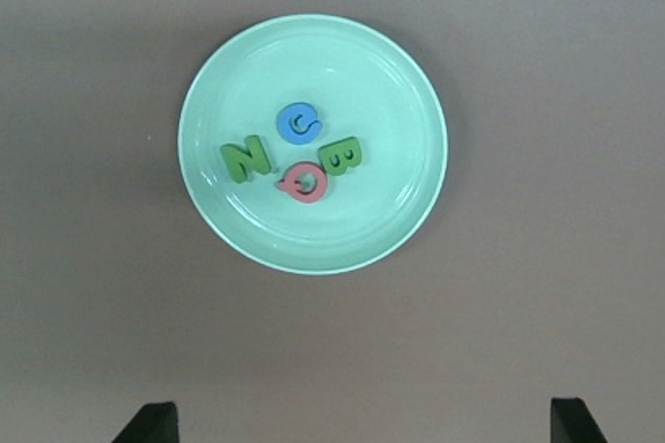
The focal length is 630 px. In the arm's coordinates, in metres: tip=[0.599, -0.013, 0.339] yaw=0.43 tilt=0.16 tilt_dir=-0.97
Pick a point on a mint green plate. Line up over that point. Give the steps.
Mint green plate: pixel (331, 64)
Spot straight below the gripper: (375, 141)
Offset right in the picture ≈ -0.031 m
Offset up in the picture ≈ 0.059 m
Picture right, in the arm's axes = (cos(yaw), sin(yaw)) = (cos(0.43), sin(0.43)) = (0.909, 0.417)
Picture up, in the arm's axes = (-sin(yaw), cos(yaw)) = (-0.417, 0.909)
Move = offset right × picture right + offset up × picture up = -0.031 × (0.909, 0.417) + 0.059 × (-0.417, 0.909) = (-0.053, 0.041) m
Target = tip + move = (0.599, -0.013) + (-0.053, 0.041) = (0.546, 0.028) m
Length of the move = √((-0.053)² + 0.041²) = 0.067 m
Lined up before moving (within 0.02 m)? 0.067 ≥ 0.02, so no
